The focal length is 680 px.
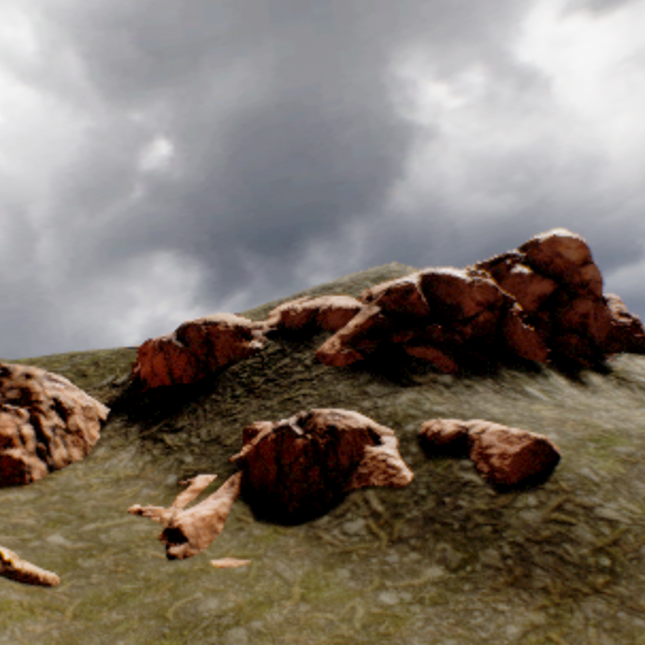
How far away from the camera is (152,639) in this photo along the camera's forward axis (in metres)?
18.3

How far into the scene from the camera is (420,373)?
106 ft

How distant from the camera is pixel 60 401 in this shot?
110 feet

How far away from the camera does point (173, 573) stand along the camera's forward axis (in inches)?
865

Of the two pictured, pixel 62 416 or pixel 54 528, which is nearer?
pixel 54 528

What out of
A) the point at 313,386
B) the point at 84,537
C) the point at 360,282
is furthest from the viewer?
the point at 360,282

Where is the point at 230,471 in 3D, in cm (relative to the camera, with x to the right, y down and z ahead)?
(-407, 666, 2910)

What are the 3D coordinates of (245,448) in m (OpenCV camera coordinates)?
(-3.41, 5.62, 29.15)

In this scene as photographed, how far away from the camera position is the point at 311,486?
84.7 ft

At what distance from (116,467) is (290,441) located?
973 centimetres

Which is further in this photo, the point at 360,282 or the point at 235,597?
the point at 360,282

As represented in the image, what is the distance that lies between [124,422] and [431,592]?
68.6ft

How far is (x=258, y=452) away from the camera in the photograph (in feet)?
92.6

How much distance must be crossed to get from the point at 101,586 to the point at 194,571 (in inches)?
123

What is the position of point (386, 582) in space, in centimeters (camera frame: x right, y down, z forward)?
(197, 831, 2110)

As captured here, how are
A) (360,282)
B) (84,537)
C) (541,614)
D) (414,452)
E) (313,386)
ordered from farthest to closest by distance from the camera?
(360,282) → (313,386) → (414,452) → (84,537) → (541,614)

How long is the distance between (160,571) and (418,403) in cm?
1329

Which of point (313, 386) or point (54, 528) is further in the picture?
point (313, 386)

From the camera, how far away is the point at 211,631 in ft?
61.6

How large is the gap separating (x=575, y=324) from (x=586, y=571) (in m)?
24.2

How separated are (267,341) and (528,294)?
16.2m

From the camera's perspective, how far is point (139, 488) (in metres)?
29.2

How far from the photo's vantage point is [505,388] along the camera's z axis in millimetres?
31946
